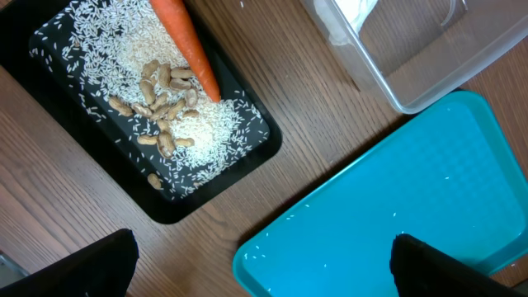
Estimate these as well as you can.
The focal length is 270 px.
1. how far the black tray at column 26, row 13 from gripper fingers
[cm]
34.8 centimetres
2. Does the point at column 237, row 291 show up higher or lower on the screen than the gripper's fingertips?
Lower
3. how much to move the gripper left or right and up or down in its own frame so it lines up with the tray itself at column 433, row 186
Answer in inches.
9.7 inches right and 5.8 inches down
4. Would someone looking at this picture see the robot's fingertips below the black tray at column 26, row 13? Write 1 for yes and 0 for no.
1
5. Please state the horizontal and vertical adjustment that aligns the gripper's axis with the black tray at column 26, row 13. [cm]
24.4 centimetres left and 7.7 centimetres up
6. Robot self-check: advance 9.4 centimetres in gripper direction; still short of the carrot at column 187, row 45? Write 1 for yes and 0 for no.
1
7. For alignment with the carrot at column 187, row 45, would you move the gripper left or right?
Left
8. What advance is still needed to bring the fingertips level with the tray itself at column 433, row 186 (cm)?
25.3 centimetres
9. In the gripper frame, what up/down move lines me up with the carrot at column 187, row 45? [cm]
4.6 centimetres up
